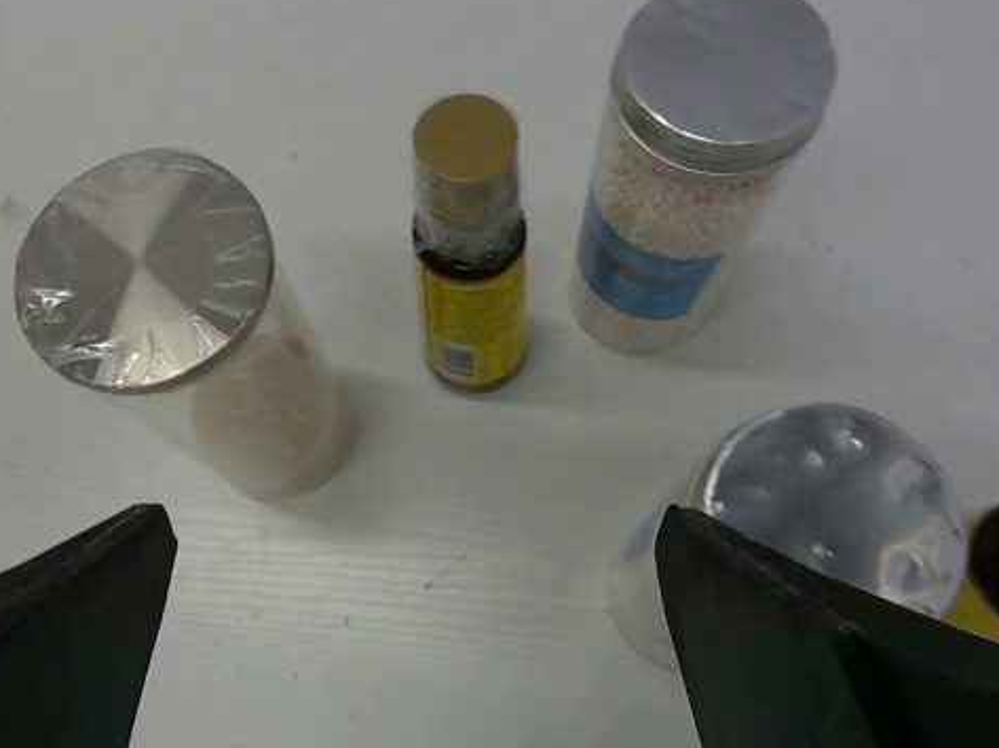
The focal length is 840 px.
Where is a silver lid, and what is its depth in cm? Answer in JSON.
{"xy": [146, 263], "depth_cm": 21.1}
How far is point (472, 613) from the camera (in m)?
0.324
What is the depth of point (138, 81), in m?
0.418
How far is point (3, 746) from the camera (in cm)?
9.1
